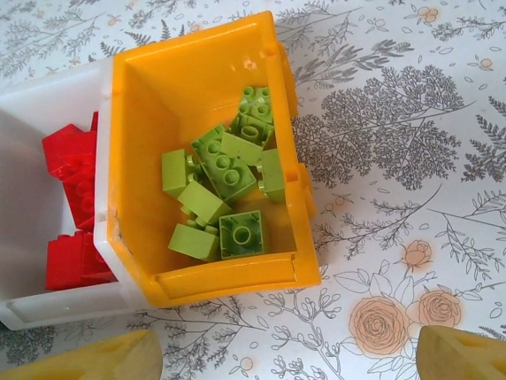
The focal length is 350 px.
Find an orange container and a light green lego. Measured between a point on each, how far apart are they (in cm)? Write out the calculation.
Orange container: at (179, 86), depth ≈ 27.3 cm
Light green lego: at (243, 236), depth ≈ 25.1 cm
Gap in the image plane ≈ 12.9 cm
Depth gap = 27.3 − 25.1 = 2.2 cm
Total distance = √(gap in the image plane² + depth gap²) = √(12.9² + 2.2²) = 13.1 cm
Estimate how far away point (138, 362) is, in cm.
8.1
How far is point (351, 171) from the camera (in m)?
0.27
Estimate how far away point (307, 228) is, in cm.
19.9
